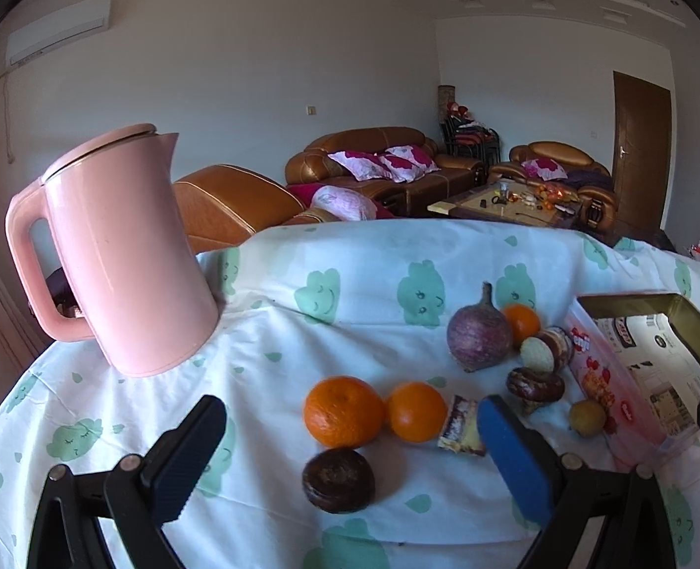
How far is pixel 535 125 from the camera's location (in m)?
3.148

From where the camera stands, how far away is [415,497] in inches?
5.17

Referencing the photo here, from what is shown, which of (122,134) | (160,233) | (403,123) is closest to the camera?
(122,134)

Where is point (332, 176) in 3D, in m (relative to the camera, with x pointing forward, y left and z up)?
(2.349, 0.137, 0.882)

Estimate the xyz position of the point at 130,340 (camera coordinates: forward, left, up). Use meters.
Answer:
(0.218, 0.198, -0.046)

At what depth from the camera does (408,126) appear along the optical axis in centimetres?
349.2

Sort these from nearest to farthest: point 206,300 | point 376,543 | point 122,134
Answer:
point 376,543 → point 122,134 → point 206,300

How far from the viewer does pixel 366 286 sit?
28.5cm

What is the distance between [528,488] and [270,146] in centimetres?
269.3

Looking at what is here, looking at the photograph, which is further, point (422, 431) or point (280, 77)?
point (280, 77)

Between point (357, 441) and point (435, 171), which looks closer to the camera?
point (357, 441)

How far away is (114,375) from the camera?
0.229 meters

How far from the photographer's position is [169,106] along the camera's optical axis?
1.608m

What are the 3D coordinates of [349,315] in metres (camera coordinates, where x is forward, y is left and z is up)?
(0.279, 0.001, -0.029)

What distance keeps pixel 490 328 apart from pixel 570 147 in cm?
414.6

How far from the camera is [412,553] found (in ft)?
0.336

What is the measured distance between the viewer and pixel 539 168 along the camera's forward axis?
2.774m

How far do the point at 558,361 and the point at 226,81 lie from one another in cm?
260.8

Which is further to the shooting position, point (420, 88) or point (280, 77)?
point (420, 88)

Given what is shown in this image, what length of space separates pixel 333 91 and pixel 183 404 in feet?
10.309

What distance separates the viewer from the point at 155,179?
0.686 ft

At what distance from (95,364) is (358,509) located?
30.3cm

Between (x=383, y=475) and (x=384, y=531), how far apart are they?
0.114 ft
